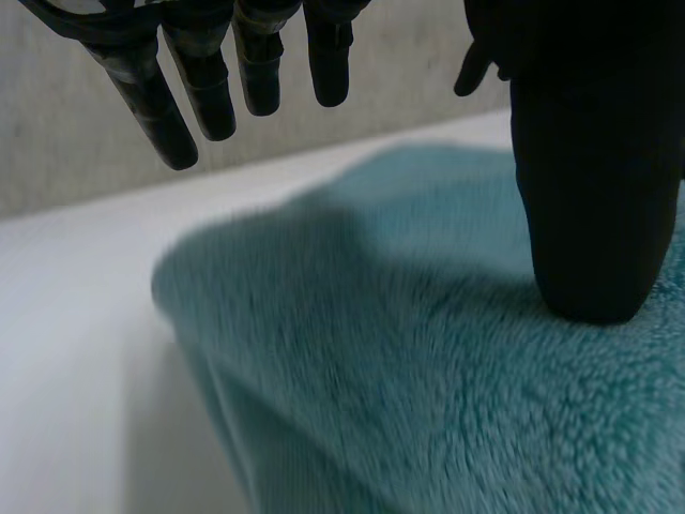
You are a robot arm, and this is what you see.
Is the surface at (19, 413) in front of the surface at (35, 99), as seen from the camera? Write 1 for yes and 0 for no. 1
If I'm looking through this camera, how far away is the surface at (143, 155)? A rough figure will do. 57 cm
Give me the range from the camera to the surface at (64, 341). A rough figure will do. 34 cm
